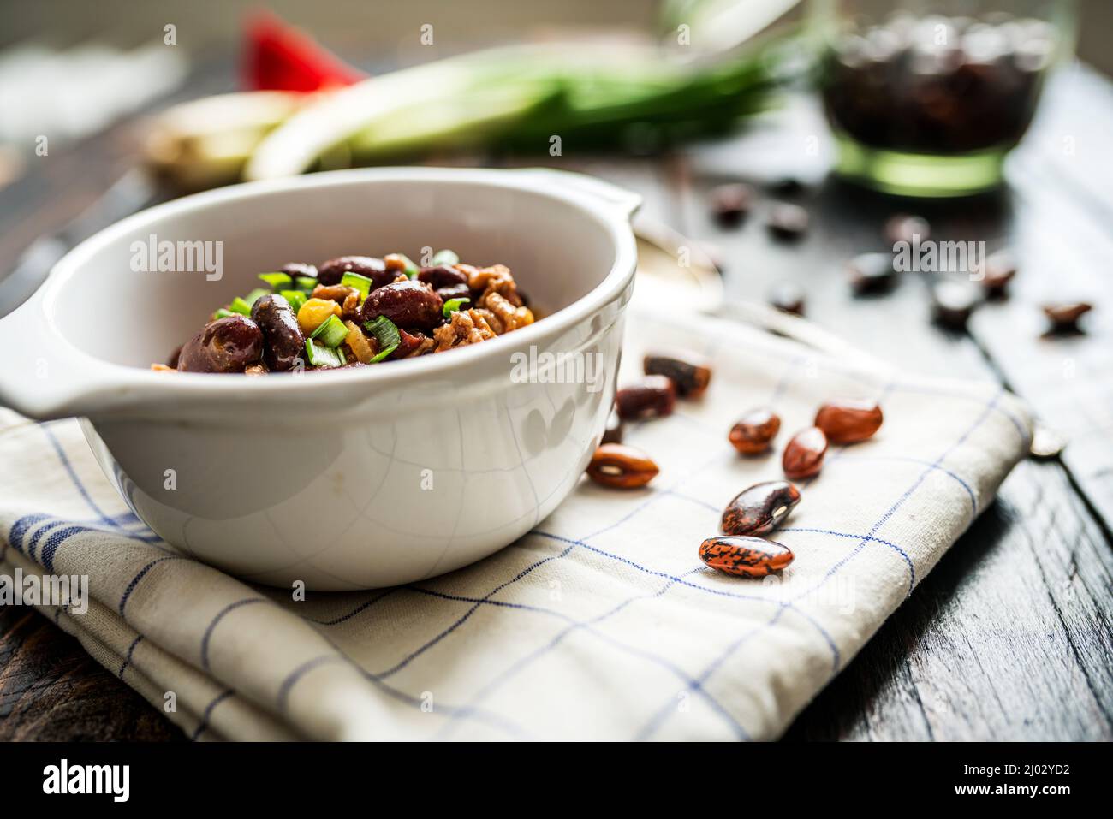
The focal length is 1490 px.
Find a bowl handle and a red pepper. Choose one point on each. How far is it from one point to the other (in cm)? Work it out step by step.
Bowl handle: at (590, 187), depth ≈ 36.9 cm
Red pepper: at (289, 59), depth ≈ 71.9 cm
Difference across the image ≈ 17.8 cm
Depth difference = 71.9 - 36.9 = 35.0 cm
Distance = √(difference across the image² + depth difference²) = √(17.8² + 35.0²) = 39.3 cm
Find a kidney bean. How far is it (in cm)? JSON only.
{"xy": [745, 555], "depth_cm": 31.2}
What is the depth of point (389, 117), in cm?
65.1
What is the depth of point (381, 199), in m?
0.380
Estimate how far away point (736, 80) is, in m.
0.660
